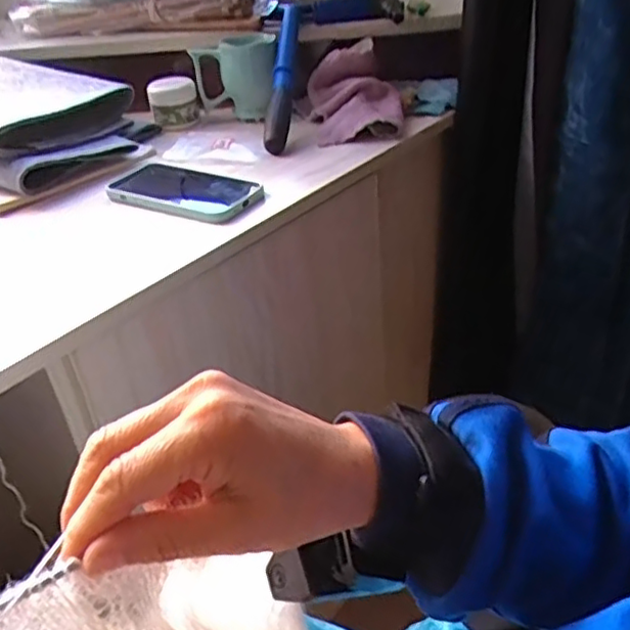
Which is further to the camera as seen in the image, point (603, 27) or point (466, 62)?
point (466, 62)

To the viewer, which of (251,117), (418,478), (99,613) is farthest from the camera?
(251,117)

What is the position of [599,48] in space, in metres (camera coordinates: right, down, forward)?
(0.298, -0.279, 0.690)

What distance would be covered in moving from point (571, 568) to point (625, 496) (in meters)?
0.056

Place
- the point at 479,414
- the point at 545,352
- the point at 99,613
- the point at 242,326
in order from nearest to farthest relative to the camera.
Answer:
the point at 99,613
the point at 479,414
the point at 242,326
the point at 545,352

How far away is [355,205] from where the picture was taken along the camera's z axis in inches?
29.24

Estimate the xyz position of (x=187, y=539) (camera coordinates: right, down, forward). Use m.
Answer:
(-0.046, 0.081, 0.236)

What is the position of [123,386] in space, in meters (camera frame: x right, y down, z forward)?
(-0.162, 0.060, 0.558)

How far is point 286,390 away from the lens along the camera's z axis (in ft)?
2.389

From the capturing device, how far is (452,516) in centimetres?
28.2

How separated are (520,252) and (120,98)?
579mm

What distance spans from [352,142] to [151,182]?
235mm

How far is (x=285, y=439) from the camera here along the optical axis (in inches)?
9.79

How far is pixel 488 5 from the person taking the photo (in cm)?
72.8

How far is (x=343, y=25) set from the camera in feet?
2.710

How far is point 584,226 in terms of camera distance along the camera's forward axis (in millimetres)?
821

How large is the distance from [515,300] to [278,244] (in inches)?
19.14

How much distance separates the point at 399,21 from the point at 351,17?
60 mm

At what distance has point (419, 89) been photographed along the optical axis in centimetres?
83.2

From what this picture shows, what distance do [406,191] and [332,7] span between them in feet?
0.855

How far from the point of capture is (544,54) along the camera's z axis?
72.2 centimetres

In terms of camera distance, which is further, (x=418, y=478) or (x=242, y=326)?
(x=242, y=326)

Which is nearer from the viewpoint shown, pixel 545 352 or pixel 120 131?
pixel 120 131
